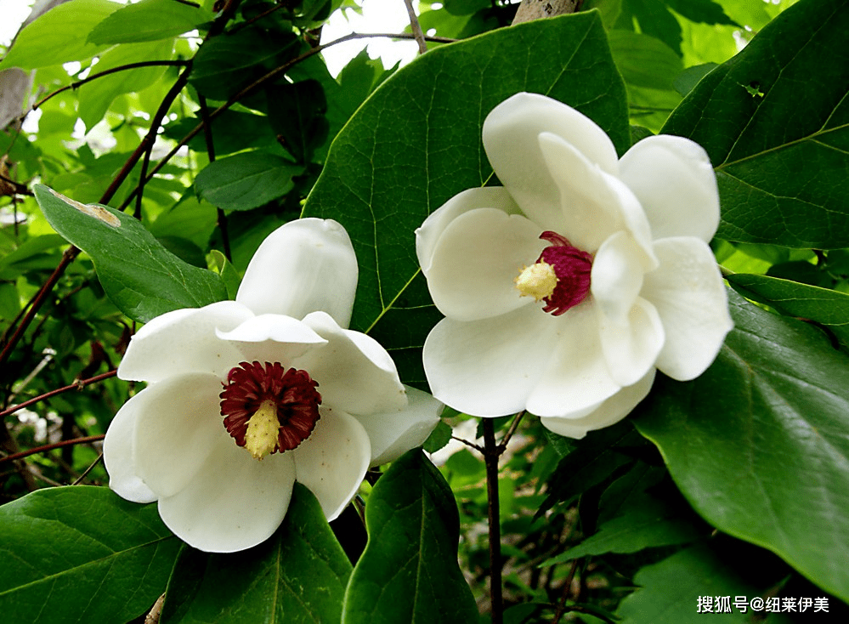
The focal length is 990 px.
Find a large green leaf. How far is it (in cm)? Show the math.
Position in the image: (447, 155)
Endpoints: (353, 326), (574, 14)
Size in the image = √((574 - 353)² + (326 - 14)²) = 382 px
Physical size ≈ 11.0 cm
Distance = focal length × physical size / size in the image = 990 × 11.0 / 382 = 28.5 cm
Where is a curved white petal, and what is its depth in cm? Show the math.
Position in the image: (688, 306)
Endpoints: (683, 236), (693, 377)
Size in the image = √((693 - 683)² + (377 - 236)²) = 141 px
Physical size ≈ 3.5 cm
Distance = focal length × physical size / size in the image = 990 × 3.5 / 141 = 24.6 cm
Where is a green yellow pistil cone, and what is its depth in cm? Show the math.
Position in the image: (263, 430)
Endpoints: (256, 458), (269, 400)
Size in the image = √((269 - 256)² + (458 - 400)²) = 59 px
Physical size ≈ 1.7 cm
Distance = focal length × physical size / size in the image = 990 × 1.7 / 59 = 28.5 cm
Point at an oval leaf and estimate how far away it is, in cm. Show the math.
Position in the image: (130, 259)
Endpoints: (33, 190), (201, 305)
Size in the image = √((201 - 33)² + (305 - 190)²) = 204 px
Physical size ≈ 6.2 cm
Distance = focal length × physical size / size in the image = 990 × 6.2 / 204 = 30.1 cm
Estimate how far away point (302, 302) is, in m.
0.287
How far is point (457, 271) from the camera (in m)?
0.280
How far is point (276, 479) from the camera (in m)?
0.294
